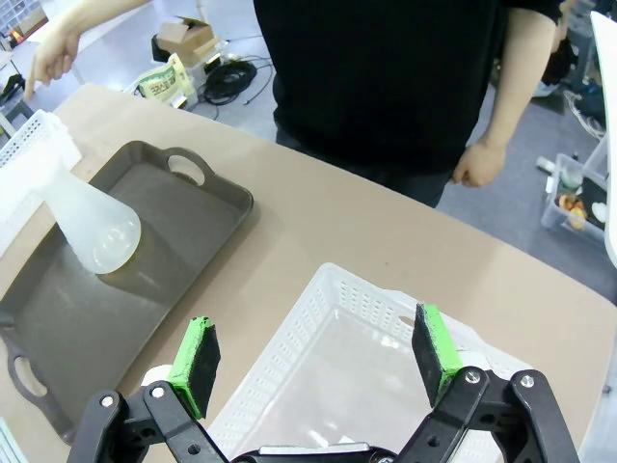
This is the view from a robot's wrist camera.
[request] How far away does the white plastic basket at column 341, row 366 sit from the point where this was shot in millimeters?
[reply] ~334 mm
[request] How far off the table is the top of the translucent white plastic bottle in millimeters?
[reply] ~179 mm
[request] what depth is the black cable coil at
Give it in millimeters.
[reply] ~1978 mm
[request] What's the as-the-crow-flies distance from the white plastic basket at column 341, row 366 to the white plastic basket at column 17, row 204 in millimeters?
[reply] ~598 mm
